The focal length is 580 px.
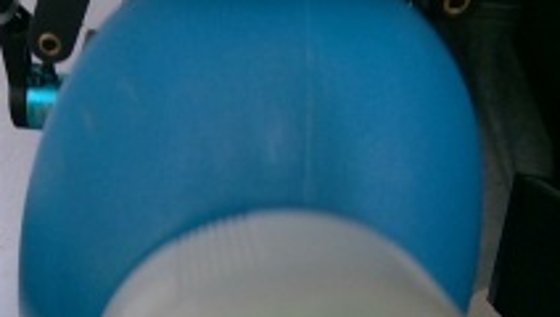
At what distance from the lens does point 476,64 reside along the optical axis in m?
0.435

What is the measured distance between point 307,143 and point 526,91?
383mm

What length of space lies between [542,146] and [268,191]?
15.76 inches

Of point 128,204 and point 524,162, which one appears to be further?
point 524,162

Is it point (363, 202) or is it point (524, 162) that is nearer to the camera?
point (363, 202)

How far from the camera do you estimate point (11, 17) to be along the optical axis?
13.9 centimetres

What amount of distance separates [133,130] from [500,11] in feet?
1.259

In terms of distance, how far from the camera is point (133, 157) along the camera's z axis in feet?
0.290

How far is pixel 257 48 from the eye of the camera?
93 mm

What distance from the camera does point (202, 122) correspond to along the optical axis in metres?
0.090

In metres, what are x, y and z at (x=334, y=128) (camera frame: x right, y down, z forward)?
(0.008, -0.005, 0.093)

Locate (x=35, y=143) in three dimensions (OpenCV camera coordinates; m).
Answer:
(-0.135, -0.008, 0.300)

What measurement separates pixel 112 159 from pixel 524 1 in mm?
381

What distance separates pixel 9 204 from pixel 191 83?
25.8 cm

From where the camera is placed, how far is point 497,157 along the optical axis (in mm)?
450

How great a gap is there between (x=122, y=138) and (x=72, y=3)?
0.170 feet

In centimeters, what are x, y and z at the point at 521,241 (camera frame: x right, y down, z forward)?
(3.8, 1.4, 10.2)

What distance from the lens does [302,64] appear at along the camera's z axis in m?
0.094

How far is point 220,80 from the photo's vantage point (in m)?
0.092

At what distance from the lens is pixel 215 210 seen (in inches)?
3.44
